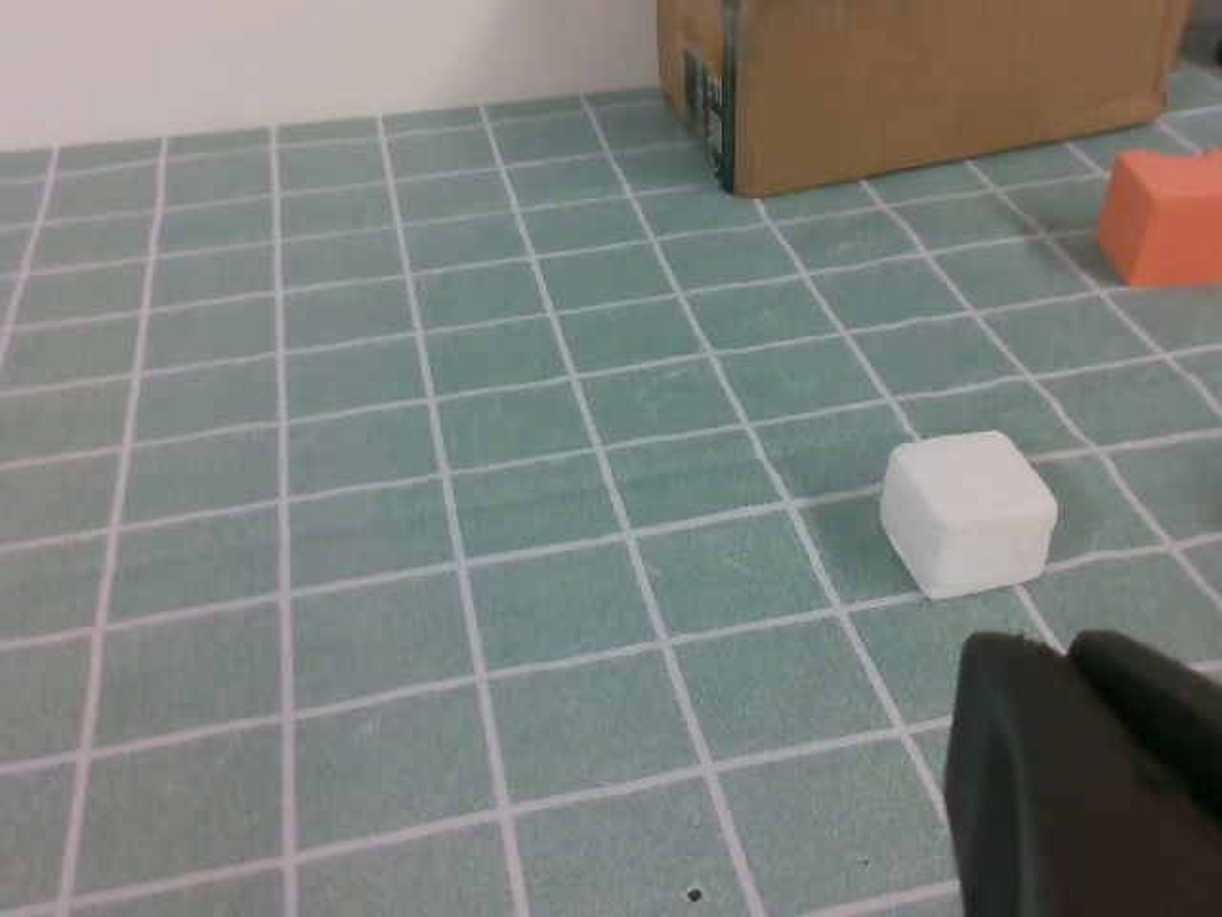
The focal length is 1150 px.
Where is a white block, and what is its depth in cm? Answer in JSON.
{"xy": [969, 511], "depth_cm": 30.7}
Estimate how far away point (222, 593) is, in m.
0.337
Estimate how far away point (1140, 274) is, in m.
0.428
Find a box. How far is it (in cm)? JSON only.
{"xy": [808, 94], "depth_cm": 46.5}
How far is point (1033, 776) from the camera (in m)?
0.082
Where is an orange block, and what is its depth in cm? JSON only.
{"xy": [1159, 224], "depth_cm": 41.3}
